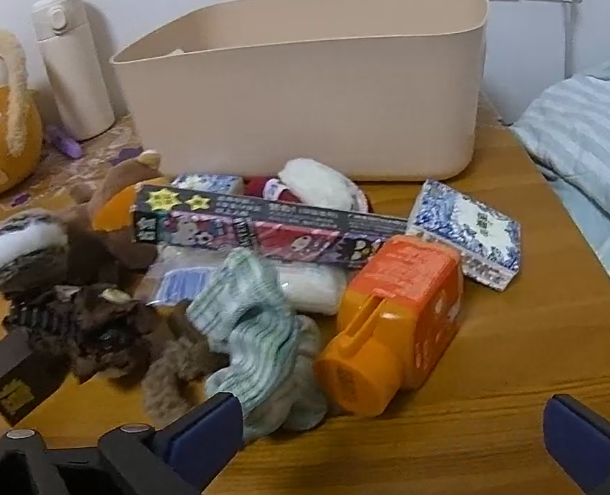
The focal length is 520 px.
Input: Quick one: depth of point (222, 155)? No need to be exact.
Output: 40 centimetres
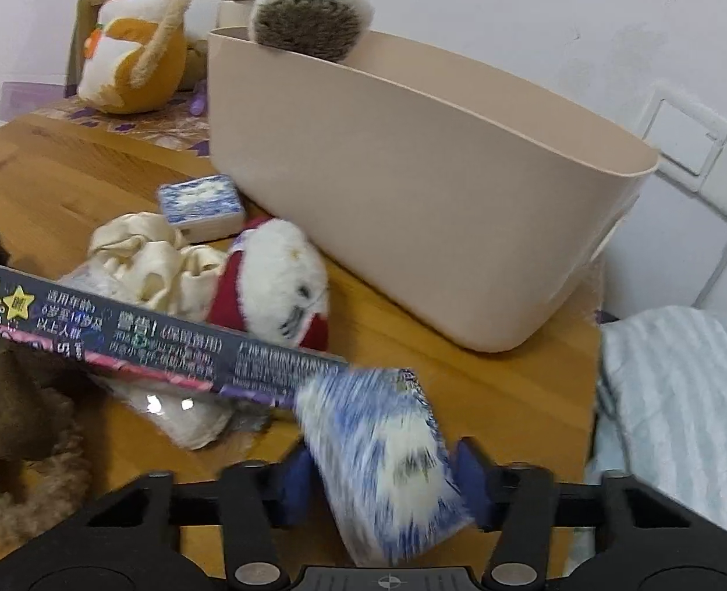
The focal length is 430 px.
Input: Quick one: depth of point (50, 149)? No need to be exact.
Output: 35 centimetres
